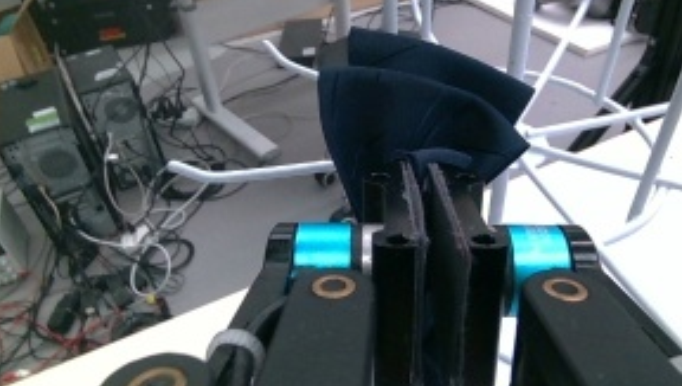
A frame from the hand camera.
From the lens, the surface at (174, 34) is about 2.54 meters away.
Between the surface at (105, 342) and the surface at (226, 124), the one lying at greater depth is the surface at (226, 124).
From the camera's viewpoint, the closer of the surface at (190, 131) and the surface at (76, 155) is the surface at (76, 155).
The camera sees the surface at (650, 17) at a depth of 1.98 meters.
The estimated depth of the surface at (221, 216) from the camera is 1.51 meters.
